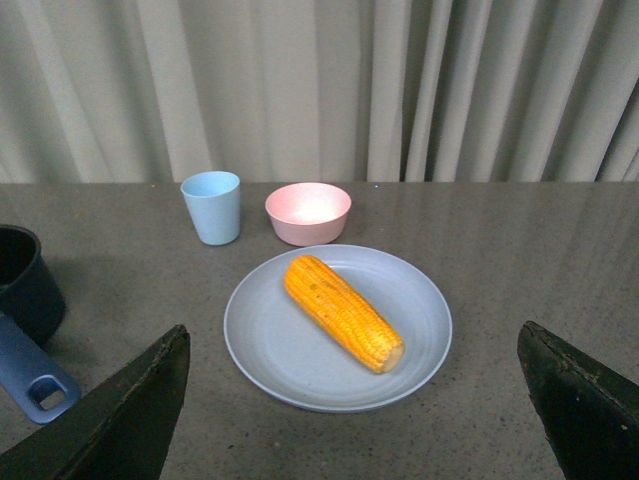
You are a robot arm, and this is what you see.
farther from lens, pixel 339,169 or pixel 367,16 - pixel 339,169
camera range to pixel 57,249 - 544 millimetres
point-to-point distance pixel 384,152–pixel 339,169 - 87 millimetres
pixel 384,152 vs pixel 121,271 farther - pixel 384,152
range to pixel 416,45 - 593 millimetres
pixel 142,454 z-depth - 78 millimetres
